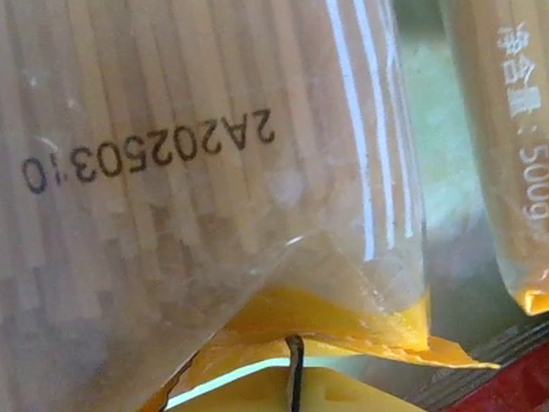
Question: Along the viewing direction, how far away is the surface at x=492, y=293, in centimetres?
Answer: The depth is 19.4 cm.

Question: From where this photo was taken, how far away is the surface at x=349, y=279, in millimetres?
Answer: Roughly 75 mm.

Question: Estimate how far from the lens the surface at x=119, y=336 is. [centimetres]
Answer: That's 6.7 cm.

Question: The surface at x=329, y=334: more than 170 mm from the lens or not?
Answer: No.

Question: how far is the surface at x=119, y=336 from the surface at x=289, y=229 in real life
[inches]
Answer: About 1.0 in, straight-line.

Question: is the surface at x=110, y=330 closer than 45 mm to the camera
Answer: No.

